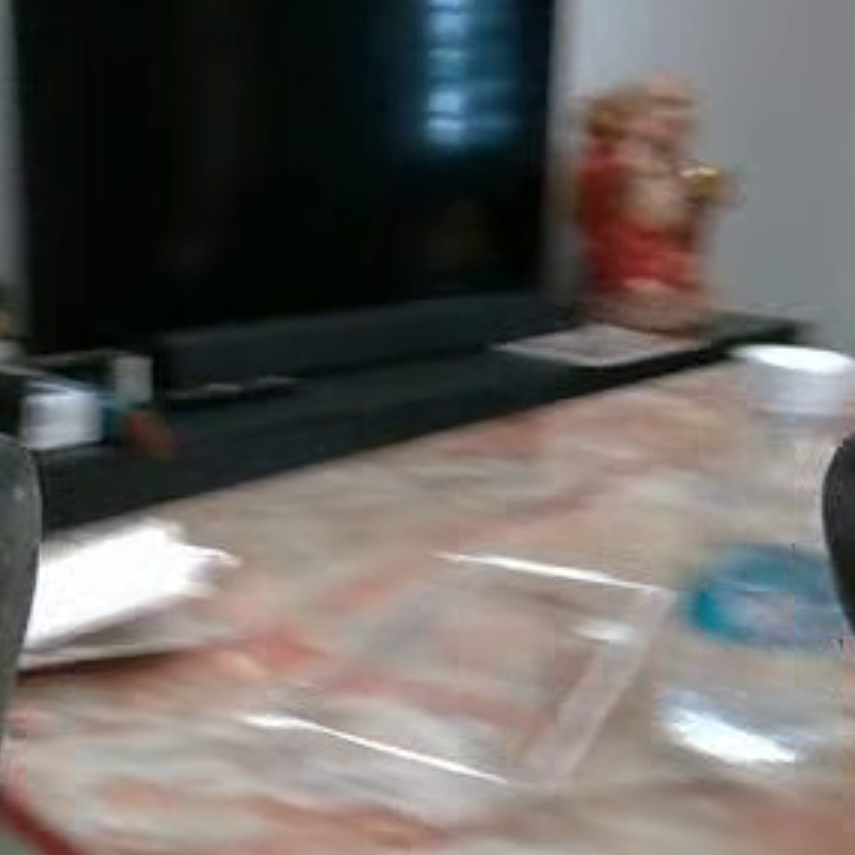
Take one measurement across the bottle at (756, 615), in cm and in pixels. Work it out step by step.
Actual size ≈ 14.1 cm
Opposite edges: (751, 780), (766, 348)
Size in the image = √((766 - 751)² + (780 - 348)²) = 432 px
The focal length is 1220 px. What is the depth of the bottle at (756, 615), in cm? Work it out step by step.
Distance = focal length × actual size / size in the image = 1220 × 14.1 / 432 = 39.8 cm
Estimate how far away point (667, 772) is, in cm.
40.1
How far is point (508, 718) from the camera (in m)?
0.435
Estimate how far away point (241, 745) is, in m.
0.417
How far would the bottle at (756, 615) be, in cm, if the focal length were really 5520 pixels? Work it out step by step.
Distance = focal length × actual size / size in the image = 5520 × 14.1 / 432 = 180.2 cm
